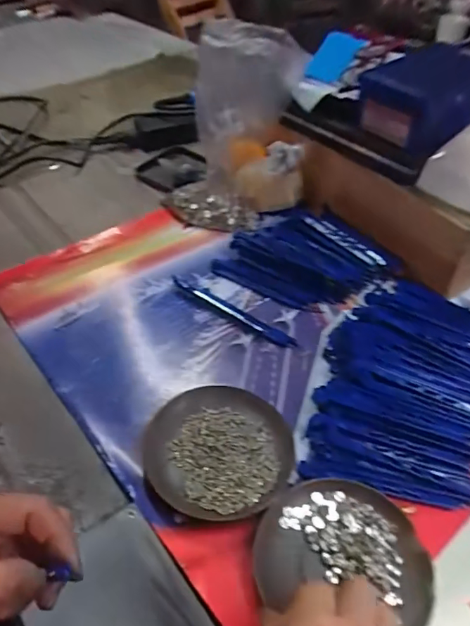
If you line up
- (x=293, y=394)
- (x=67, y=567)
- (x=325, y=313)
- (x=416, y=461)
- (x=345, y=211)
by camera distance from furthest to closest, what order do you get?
1. (x=345, y=211)
2. (x=325, y=313)
3. (x=293, y=394)
4. (x=416, y=461)
5. (x=67, y=567)

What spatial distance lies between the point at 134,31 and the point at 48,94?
0.36m

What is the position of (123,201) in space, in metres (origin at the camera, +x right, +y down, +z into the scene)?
(-0.161, -0.161, 0.693)

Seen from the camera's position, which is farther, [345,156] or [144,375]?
[345,156]

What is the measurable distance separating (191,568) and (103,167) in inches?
23.42

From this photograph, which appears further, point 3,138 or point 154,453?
point 3,138

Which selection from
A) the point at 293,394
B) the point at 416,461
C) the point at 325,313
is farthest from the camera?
the point at 325,313

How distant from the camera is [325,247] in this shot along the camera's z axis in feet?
1.83

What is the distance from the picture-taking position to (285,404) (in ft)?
1.40

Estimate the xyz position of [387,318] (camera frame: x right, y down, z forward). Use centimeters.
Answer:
(14.7, 0.6, 46.5)

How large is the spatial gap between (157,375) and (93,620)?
201mm

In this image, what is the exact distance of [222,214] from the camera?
0.62 m

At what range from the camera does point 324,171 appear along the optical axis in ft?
1.88

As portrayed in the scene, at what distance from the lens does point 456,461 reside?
38.3cm

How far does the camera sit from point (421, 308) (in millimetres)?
488

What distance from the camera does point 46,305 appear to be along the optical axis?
1.653 ft

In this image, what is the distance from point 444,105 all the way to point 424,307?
205mm

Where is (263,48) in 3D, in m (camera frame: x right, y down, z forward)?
(0.031, -0.290, 0.526)

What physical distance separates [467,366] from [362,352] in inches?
3.78

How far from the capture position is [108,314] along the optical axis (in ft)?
1.66

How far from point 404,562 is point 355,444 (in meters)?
0.09

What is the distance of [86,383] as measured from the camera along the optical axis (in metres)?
0.44

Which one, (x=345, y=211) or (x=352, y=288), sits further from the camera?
(x=345, y=211)
